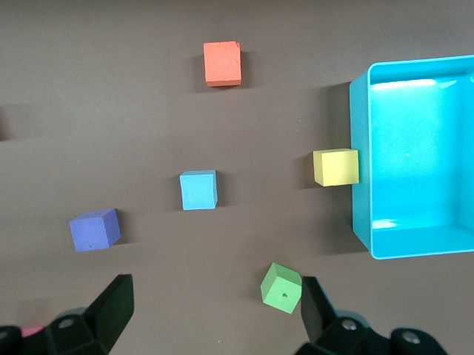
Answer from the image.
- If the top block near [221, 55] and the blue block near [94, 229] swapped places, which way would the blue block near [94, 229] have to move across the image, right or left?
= right
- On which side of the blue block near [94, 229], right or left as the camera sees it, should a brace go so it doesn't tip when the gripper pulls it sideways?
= right
